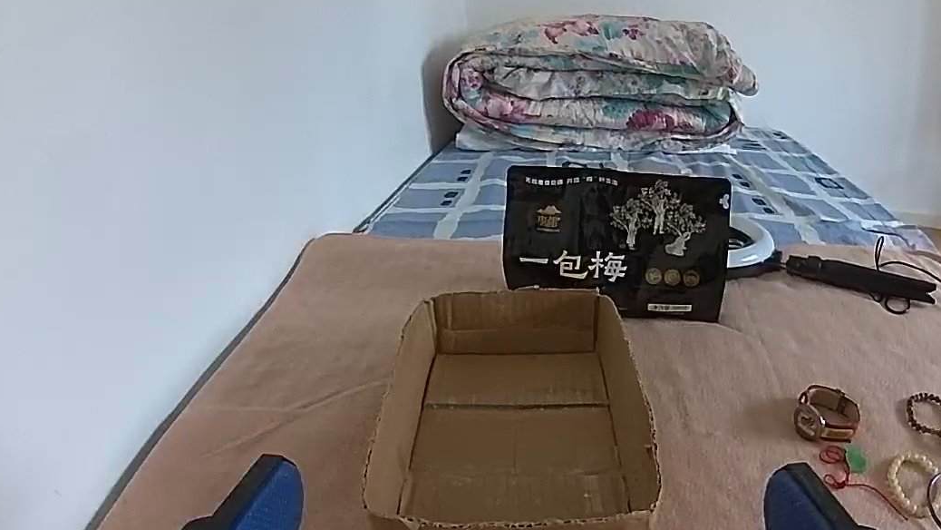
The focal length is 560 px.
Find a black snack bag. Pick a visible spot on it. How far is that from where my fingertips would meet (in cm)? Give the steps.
Where the fingertips would meet: at (526, 449), depth: about 13.1 cm
Black snack bag: at (617, 254), depth: about 57.1 cm
Forward = object depth - fingertip depth = 57.1 - 13.1 = 44.0 cm
Right of the fingertips: about 9.3 cm
Down from the fingertips: about -8.5 cm
Total distance = sqrt(forward^2 + right^2 + down^2) = sqrt(44.0^2 + 9.3^2 + (-8.5)^2) = 45.8 cm
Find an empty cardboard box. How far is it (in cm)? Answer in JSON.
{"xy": [513, 449], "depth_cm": 40.7}
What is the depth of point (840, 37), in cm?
149.0
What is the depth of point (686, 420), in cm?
43.4
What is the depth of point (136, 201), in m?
0.398
